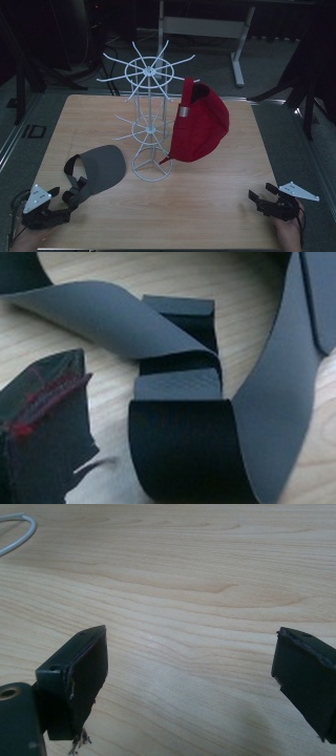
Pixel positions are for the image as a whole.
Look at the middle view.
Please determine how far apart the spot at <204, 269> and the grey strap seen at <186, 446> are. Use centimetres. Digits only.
10.6
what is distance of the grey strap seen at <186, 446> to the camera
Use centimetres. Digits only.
11.5
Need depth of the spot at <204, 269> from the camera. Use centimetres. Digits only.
19.1
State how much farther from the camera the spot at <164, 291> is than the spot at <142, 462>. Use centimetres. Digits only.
6.9
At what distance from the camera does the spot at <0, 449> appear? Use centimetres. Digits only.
6.6
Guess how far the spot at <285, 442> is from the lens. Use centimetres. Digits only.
13.0
